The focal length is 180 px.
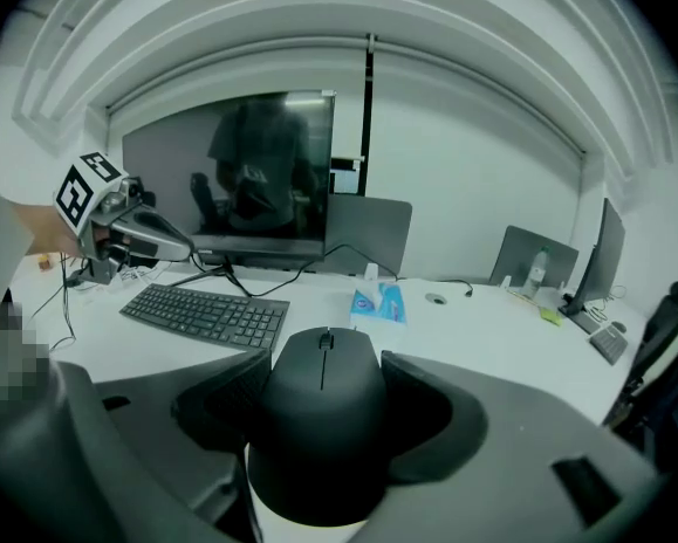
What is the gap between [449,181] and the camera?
686mm

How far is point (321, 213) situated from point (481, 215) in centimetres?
86.4

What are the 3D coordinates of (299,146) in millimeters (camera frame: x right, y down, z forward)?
(-75, -243, 295)

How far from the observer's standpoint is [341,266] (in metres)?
0.543

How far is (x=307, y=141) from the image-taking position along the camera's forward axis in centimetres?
29.0

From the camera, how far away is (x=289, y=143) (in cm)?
29.0

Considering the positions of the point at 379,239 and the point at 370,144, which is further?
the point at 370,144

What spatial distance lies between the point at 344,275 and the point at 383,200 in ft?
0.841

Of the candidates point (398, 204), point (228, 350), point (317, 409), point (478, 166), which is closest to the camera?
point (317, 409)

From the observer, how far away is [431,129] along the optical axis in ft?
1.959

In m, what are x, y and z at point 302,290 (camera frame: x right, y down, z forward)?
(-0.098, 0.053, 0.472)

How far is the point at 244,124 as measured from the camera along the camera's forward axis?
0.264 meters

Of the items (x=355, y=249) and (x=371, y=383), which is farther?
(x=355, y=249)

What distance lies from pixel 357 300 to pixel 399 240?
271 mm

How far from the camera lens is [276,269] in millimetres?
568

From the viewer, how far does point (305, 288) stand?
0.484 m

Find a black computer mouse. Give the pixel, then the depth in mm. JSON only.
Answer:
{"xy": [322, 425], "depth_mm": 66}

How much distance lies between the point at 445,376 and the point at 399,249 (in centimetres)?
48.6
